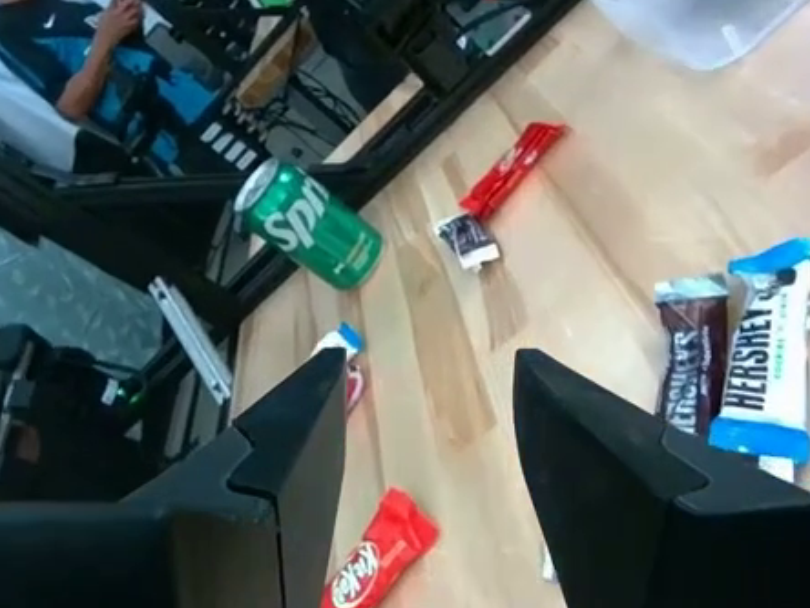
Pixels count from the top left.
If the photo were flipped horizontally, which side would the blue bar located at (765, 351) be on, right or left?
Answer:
left
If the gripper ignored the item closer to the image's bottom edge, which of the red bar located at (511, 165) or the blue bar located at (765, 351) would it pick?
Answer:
the red bar
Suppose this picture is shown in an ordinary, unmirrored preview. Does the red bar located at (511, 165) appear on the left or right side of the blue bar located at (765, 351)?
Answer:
left
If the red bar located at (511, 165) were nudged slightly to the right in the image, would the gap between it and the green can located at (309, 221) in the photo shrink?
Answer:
no
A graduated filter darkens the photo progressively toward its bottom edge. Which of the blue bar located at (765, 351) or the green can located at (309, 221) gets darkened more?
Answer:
the blue bar
